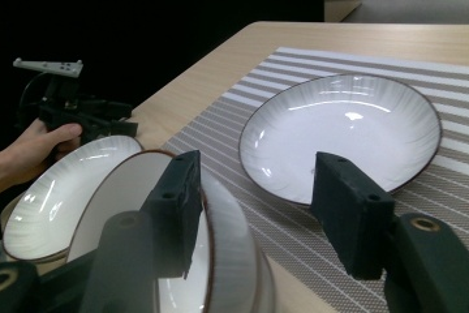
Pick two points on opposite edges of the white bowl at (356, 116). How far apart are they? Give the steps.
True span ≈ 17.6 cm
Opposite edges: (240, 151), (439, 123)
Span in pixels = √((439 - 240)² + (151 - 123)²) = 201 px
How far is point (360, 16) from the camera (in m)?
1.91
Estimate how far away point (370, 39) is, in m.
0.42
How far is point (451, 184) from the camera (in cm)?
22.6
